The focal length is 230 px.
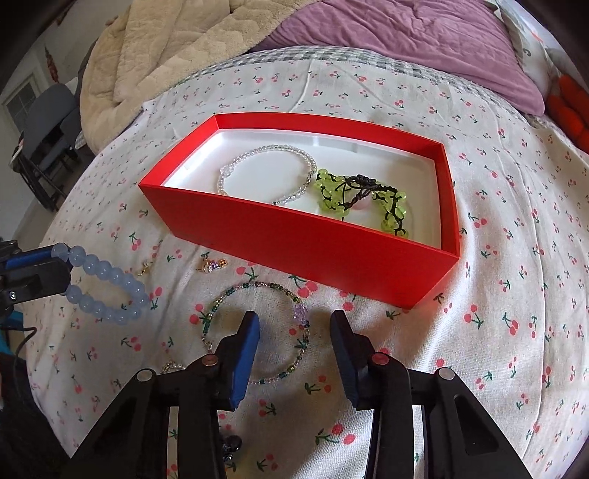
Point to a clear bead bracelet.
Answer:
(224, 172)

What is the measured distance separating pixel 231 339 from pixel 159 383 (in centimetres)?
3.7

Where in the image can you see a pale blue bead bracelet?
[110,290]

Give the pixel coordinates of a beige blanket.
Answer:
(165, 48)

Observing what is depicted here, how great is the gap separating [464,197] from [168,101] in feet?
1.732

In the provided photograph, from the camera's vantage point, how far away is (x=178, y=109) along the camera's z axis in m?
0.294

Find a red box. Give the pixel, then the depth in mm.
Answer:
(294,243), 105 mm

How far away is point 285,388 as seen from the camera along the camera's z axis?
10.6 centimetres

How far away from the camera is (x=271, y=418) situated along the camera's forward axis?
0.099 m

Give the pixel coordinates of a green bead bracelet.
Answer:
(327, 188)

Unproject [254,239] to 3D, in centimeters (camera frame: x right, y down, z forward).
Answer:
(-2.1, -1.1, 11.7)

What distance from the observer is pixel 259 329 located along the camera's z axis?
123 millimetres

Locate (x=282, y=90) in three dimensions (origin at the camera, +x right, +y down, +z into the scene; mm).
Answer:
(-18, -245, 263)

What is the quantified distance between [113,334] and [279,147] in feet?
0.629

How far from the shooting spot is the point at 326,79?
9.60 inches

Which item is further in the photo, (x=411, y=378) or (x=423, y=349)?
(x=423, y=349)

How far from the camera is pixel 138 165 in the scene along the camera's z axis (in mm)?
228

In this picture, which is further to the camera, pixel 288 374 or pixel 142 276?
pixel 142 276

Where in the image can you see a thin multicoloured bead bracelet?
[272,285]

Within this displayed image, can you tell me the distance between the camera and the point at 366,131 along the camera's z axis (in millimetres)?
128

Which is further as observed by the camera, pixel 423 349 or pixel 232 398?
pixel 423 349

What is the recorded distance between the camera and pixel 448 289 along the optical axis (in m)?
0.110

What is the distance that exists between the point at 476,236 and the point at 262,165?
0.550 ft
